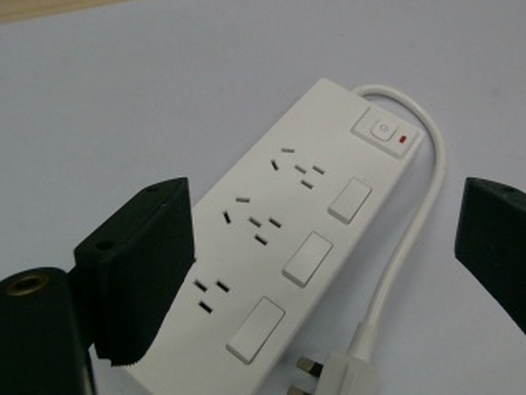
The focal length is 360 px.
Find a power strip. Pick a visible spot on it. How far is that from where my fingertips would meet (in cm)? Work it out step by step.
Where the fingertips would meet: pixel (332, 220), depth ≈ 11.4 cm
Power strip: pixel (282, 216), depth ≈ 20.4 cm
Forward = object depth - fingertip depth = 20.4 - 11.4 = 9.0 cm
Right of the fingertips ≈ -2.0 cm
Down from the fingertips ≈ 0.4 cm
Total distance = sqrt(forward^2 + right^2 + down^2) = sqrt(9.0^2 + (-2.0)^2 + 0.4^2) = 9.2 cm
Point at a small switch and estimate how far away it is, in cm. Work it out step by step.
Position in the image: (249, 339)
Edges: (237, 355), (275, 305)
Size in pixels = sqrt((275 - 237)^2 + (355 - 305)^2) = 63 px
Physical size ≈ 2.9 cm
Depth = focal length * physical size / size in pixels = 360 * 2.9 / 63 = 16.6 cm
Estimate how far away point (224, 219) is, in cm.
20.1
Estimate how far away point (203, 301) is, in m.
0.178
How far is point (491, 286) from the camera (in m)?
0.091
